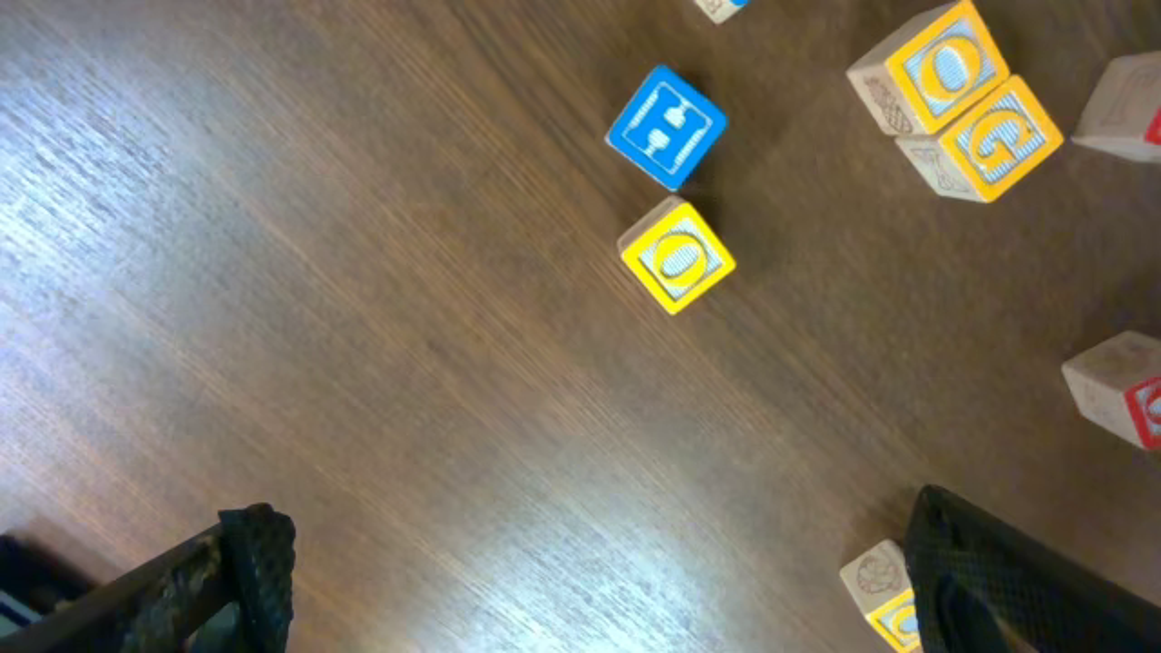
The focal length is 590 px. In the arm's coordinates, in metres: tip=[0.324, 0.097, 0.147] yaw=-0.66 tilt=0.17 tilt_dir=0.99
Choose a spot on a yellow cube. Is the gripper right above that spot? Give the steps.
Yellow cube: pixel (675, 254)
Where the gripper would land: (585, 301)
Gap right in the image ≈ 0.032 m
Gap up in the image ≈ 0.025 m
Image right, in the arm's axes = (cos(yaw), sin(yaw)) = (cos(-0.66), sin(-0.66)) = (0.790, -0.613)
Image up, in the arm's axes = (-sin(yaw), cos(yaw)) = (0.613, 0.790)
Move = gap right × image right + gap up × image up = 0.032 × (0.790, -0.613) + 0.025 × (0.613, 0.790) = (0.041, 0.000) m
Goal = tip + move = (0.324, 0.097) + (0.041, 0.000) = (0.365, 0.097) m
Length of the move = √(0.041² + 0.000²) = 0.041 m
Lined up (within 0.02 m)? 0.041 ≥ 0.02, so no
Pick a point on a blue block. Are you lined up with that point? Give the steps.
Blue block: pixel (672, 124)
Where the gripper would land: (585, 301)
Gap right in the image ≈ 0.029 m
Gap up in the image ≈ 0.069 m
Image right, in the arm's axes = (cos(yaw), sin(yaw)) = (cos(-0.66), sin(-0.66)) = (0.790, -0.613)
Image up, in the arm's axes = (-sin(yaw), cos(yaw)) = (0.613, 0.790)
Move = gap right × image right + gap up × image up = 0.029 × (0.790, -0.613) + 0.069 × (0.613, 0.790) = (0.065, 0.037) m
Goal = tip + move = (0.324, 0.097) + (0.065, 0.037) = (0.389, 0.134) m
Length of the move = √(0.065² + 0.037²) = 0.075 m
Lined up (within 0.02 m)? 0.075 ≥ 0.02, so no
